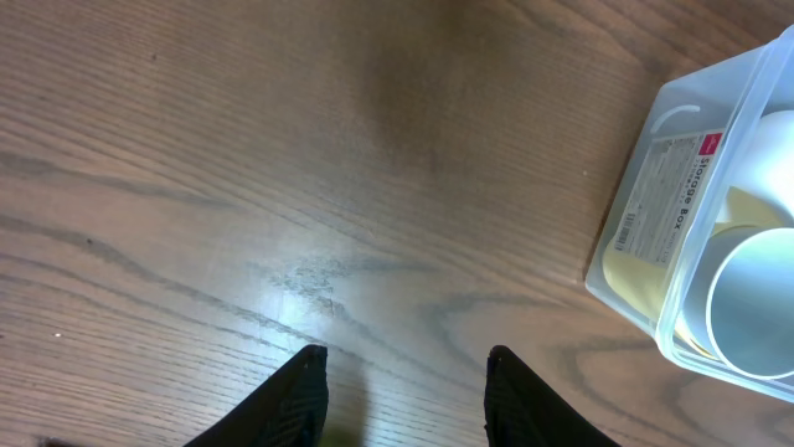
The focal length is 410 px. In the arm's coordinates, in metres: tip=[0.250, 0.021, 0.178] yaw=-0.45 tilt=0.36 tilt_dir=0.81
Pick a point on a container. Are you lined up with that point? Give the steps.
Container: at (676, 198)
Spot straight below the gripper: (366, 242)
Error right in the image ≈ 0.161 m
Error up in the image ≈ 0.037 m
Image right, in the arm's axes = (cos(yaw), sin(yaw)) = (cos(-0.45), sin(-0.45)) = (0.900, -0.435)
Image up, in the arm's axes = (-sin(yaw), cos(yaw)) = (0.435, 0.900)
Move = error right × image right + error up × image up = 0.161 × (0.900, -0.435) + 0.037 × (0.435, 0.900) = (0.161, -0.037) m
Goal = tip + move = (0.250, 0.021) + (0.161, -0.037) = (0.411, -0.016) m
Length of the move = √(0.161² + (-0.037)²) = 0.165 m
Lined up (within 0.02 m)? 0.165 ≥ 0.02, so no
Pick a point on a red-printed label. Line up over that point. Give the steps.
Red-printed label: at (712, 138)
Spot straight below the gripper: (366, 242)
Error right in the image ≈ 0.171 m
Error up in the image ≈ 0.067 m
Image right, in the arm's axes = (cos(yaw), sin(yaw)) = (cos(-0.45), sin(-0.45)) = (0.900, -0.435)
Image up, in the arm's axes = (-sin(yaw), cos(yaw)) = (0.435, 0.900)
Move = error right × image right + error up × image up = 0.171 × (0.900, -0.435) + 0.067 × (0.435, 0.900) = (0.183, -0.014) m
Goal = tip + move = (0.250, 0.021) + (0.183, -0.014) = (0.433, 0.007) m
Length of the move = √(0.183² + (-0.014)²) = 0.184 m
Lined up to begin with (within 0.02 m)? 0.184 ≥ 0.02, so no
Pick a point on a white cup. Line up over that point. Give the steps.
White cup: at (740, 297)
Spot straight below the gripper: (366, 242)
Error right in the image ≈ 0.191 m
Error up in the image ≈ -0.014 m
Image right, in the arm's axes = (cos(yaw), sin(yaw)) = (cos(-0.45), sin(-0.45)) = (0.900, -0.435)
Image up, in the arm's axes = (-sin(yaw), cos(yaw)) = (0.435, 0.900)
Move = error right × image right + error up × image up = 0.191 × (0.900, -0.435) + (-0.014) × (0.435, 0.900) = (0.166, -0.096) m
Goal = tip + move = (0.250, 0.021) + (0.166, -0.096) = (0.416, -0.075) m
Length of the move = √(0.166² + (-0.096)²) = 0.192 m
Lined up to begin with (within 0.02 m)? 0.192 ≥ 0.02, so no
